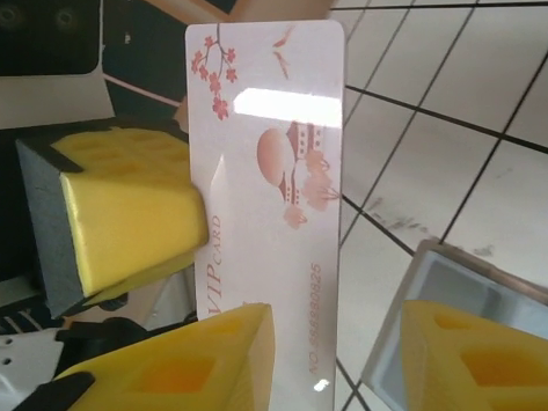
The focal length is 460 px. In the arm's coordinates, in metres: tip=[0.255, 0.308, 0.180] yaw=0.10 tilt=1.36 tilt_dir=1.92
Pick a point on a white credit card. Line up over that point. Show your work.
White credit card: pixel (268, 186)
Going straight down, the gripper lands at: (337, 325)
Offset right in the picture ≈ -0.001 m
Offset up in the picture ≈ 0.028 m
Picture right, in the arm's axes = (cos(yaw), sin(yaw)) = (cos(0.10), sin(0.10)) = (0.995, 0.100)
Picture up, in the arm's axes = (-sin(yaw), cos(yaw)) = (-0.100, 0.995)
Move = offset right × picture right + offset up × picture up = -0.001 × (0.995, 0.100) + 0.028 × (-0.100, 0.995) = (-0.004, 0.028) m
Goal = tip + move = (0.255, 0.308) + (-0.004, 0.028) = (0.251, 0.336) m
Distance to move = √((-0.004)² + 0.028²) = 0.028 m
Lined up to begin with (within 0.02 m)? 0.028 ≥ 0.02, so no
